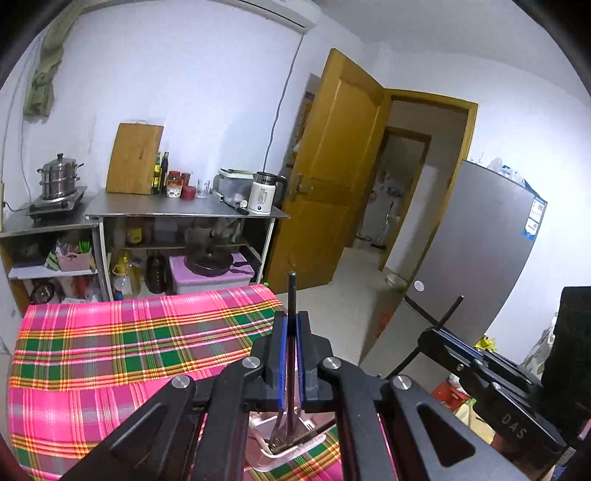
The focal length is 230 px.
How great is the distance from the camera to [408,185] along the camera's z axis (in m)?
3.253

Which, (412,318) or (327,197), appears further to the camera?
(327,197)

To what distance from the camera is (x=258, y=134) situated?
1475 millimetres

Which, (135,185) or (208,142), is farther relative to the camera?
(208,142)

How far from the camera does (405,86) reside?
1356 millimetres

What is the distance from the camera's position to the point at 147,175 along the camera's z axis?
1111 mm

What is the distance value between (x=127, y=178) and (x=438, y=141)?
10.544 ft

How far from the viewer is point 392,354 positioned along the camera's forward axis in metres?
1.144

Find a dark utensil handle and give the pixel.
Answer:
[292, 296]

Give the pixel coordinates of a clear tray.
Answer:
(296,453)

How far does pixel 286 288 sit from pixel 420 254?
184.6 centimetres

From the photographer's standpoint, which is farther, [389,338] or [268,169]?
[268,169]

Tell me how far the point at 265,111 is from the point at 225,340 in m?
1.562

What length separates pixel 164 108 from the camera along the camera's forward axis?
3.338 feet

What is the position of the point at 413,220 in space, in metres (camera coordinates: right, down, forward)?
(1.561, -0.497, 2.631)

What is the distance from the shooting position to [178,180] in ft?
4.153

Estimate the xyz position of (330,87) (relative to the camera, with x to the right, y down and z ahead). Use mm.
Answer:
(248, -1139, 1177)

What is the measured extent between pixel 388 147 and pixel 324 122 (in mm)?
2309

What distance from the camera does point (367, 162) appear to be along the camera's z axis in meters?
1.761

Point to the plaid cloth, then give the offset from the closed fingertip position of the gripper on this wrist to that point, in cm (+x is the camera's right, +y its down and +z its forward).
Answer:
(110, 352), offset (-36.8, 15.3, 18.8)
